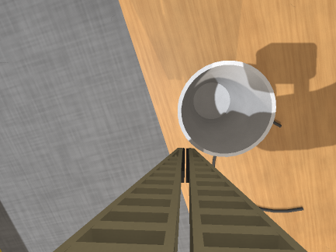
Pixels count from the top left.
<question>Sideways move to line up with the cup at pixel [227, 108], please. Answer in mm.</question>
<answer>53 millimeters right</answer>
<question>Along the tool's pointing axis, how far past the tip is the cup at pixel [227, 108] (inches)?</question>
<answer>2.3 inches</answer>
